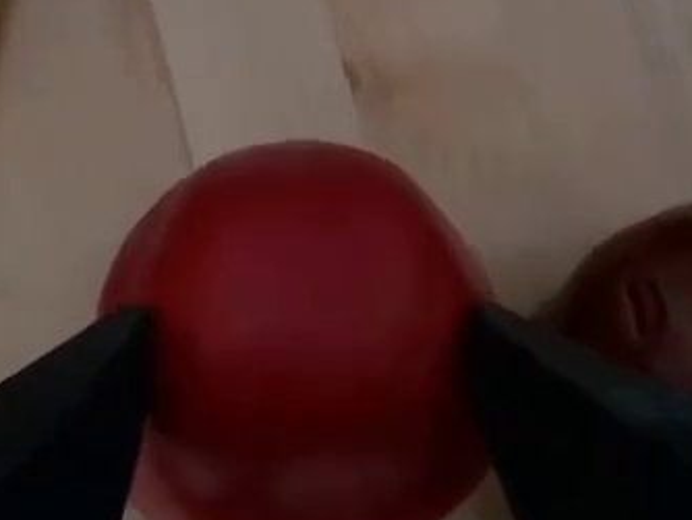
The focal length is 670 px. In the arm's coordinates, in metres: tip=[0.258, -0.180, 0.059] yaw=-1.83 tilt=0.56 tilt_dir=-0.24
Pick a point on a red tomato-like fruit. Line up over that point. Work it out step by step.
Red tomato-like fruit: at (297, 262)
Spot straight below the gripper: (320, 342)
Gap right in the image: about -0.004 m
Gap up in the image: about 0.011 m
Image right, in the arm's axes = (cos(yaw), sin(yaw)) = (cos(-1.83), sin(-1.83)) = (-0.256, -0.967)
Image up, in the arm's axes = (-sin(yaw), cos(yaw)) = (0.967, -0.256)
Move = gap right * image right + gap up * image up = -0.004 * (-0.256, -0.967) + 0.011 * (0.967, -0.256) = (0.012, 0.001) m
New position = tip + move = (0.258, -0.180) + (0.012, 0.001) = (0.270, -0.179) m
Distance to move = sqrt(0.012^2 + 0.001^2) = 0.012 m
Lined up to begin with (within 0.02 m)? 0.012 < 0.02, so yes
